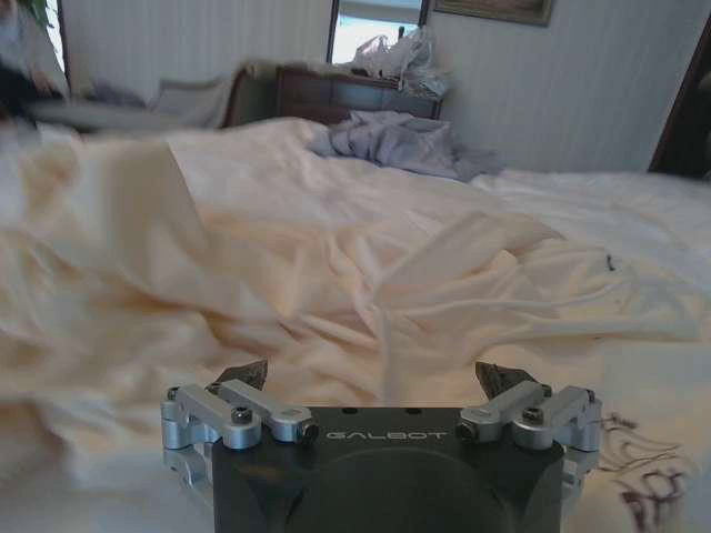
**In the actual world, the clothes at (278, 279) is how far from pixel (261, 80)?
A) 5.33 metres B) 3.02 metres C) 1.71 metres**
B)

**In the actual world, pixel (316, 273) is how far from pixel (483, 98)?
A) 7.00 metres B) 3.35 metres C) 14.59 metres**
B)

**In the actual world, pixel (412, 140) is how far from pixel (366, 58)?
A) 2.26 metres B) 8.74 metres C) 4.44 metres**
A)

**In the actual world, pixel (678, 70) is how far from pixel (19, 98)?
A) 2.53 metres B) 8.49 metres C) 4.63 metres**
C)

